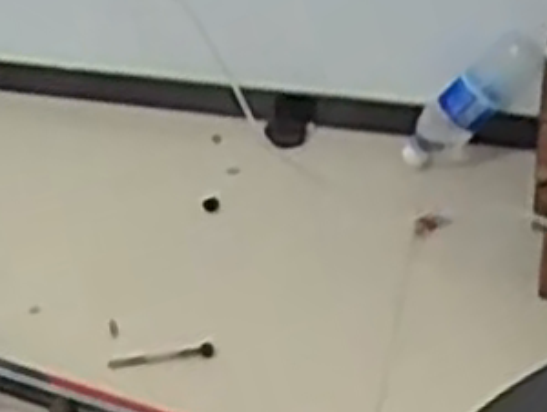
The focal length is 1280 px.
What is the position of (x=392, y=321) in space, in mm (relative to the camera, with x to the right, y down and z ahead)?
(135, 132, 1486)

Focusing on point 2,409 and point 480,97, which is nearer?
point 2,409

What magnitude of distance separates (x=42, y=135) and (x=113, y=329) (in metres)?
0.336

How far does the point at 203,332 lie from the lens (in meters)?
1.424

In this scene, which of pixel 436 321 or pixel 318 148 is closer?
pixel 436 321

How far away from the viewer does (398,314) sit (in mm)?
1490

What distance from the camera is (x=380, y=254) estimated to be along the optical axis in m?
1.528

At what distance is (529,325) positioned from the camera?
1461mm

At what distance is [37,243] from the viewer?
1.522 metres

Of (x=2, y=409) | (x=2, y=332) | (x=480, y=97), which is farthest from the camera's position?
(x=480, y=97)

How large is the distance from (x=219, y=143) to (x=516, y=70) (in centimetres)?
38.8

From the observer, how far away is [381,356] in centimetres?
146.8

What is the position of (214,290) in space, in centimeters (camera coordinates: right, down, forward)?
(-6.9, 9.9, 149.6)

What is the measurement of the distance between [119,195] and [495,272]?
0.459 m

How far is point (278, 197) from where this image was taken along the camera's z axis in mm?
1594

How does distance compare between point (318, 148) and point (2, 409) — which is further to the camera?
point (318, 148)

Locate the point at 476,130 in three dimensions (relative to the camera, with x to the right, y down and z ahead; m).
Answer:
(0.246, -0.092, 1.601)

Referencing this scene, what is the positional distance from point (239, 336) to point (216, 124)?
0.364 meters

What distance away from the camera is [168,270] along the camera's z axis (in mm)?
1517

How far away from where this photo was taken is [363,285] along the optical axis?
1503 millimetres

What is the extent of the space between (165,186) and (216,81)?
20.2 centimetres

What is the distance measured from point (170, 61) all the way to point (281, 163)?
0.708 feet

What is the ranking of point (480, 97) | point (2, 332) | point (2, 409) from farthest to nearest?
point (480, 97)
point (2, 332)
point (2, 409)
